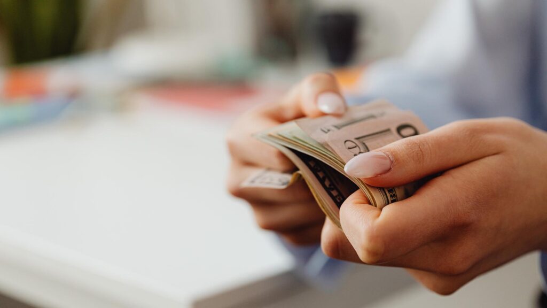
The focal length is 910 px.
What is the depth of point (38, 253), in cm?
87.4
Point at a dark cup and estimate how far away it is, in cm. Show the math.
Position in the image: (338, 36)
Endpoints: (337, 12), (341, 65)
Size in the image = √((341 − 337)² + (65 − 12)²) = 53 px
Physical size ≈ 9.0 cm
Distance from the camera = focal length × physical size ÷ size in the image = 910 × 9.0 ÷ 53 = 154.5 cm
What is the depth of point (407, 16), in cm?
163.2
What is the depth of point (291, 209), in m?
0.740
